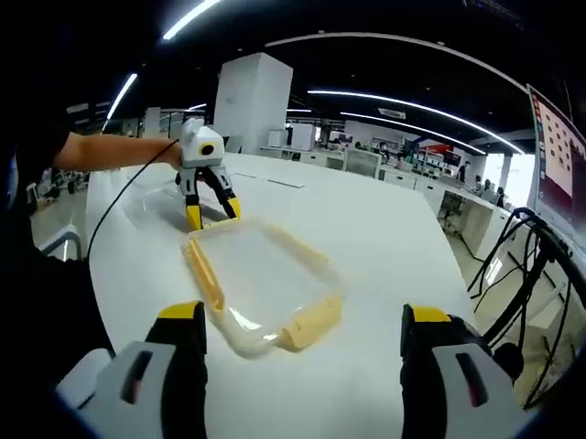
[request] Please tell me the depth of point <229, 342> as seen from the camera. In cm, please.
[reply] 12.7 centimetres
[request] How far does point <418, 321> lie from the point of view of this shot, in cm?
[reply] 8.6 centimetres
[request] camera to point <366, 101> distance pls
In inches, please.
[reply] 169.0 inches
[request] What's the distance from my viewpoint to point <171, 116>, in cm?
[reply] 464.3 centimetres
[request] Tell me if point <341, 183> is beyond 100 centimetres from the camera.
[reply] No
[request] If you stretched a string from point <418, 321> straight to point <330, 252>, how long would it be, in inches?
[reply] 7.6 inches
